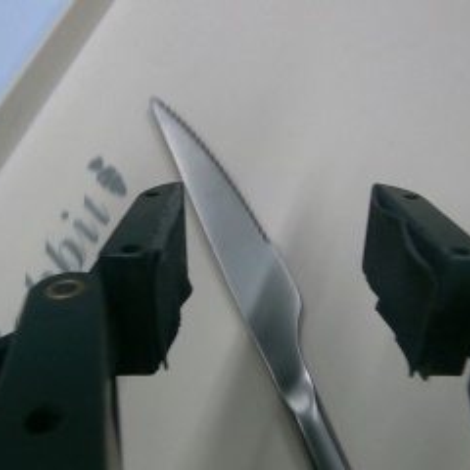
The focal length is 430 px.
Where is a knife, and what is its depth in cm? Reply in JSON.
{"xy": [259, 279], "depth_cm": 15.1}
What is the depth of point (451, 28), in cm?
18.7
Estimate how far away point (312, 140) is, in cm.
16.9
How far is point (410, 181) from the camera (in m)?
0.16
